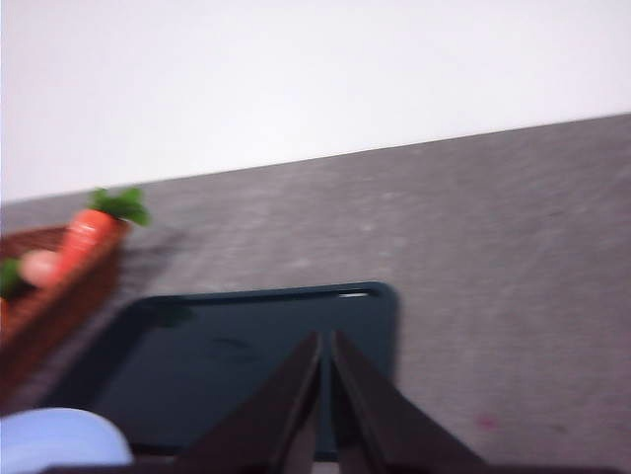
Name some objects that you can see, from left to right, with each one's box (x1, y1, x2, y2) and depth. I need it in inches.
- brown basket: [0, 221, 129, 401]; 14.8 in
- white plate: [0, 408, 133, 474]; 11.7 in
- pink round toy vegetable: [19, 250, 59, 287]; 18.8 in
- dark green tray: [42, 282, 397, 460]; 13.7 in
- orange toy carrot: [48, 188, 150, 284]; 18.0 in

